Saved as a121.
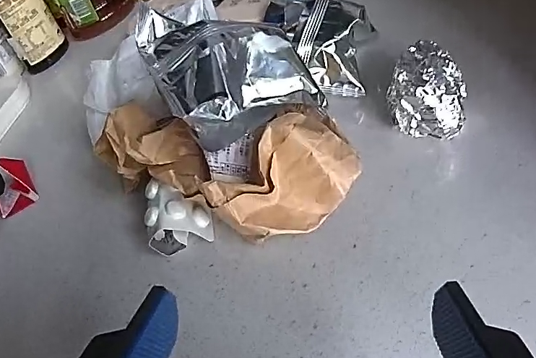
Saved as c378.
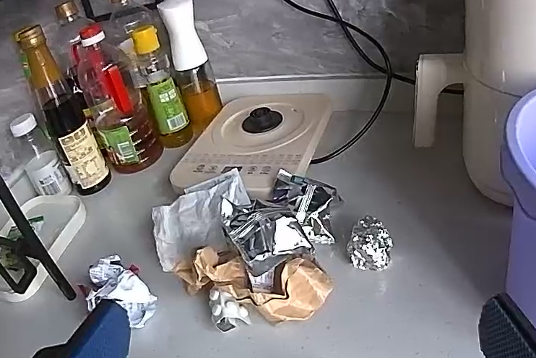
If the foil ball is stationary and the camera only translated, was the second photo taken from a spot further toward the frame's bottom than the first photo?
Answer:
no
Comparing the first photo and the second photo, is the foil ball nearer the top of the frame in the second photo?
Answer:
no
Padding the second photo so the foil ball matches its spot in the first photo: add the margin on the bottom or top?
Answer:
bottom
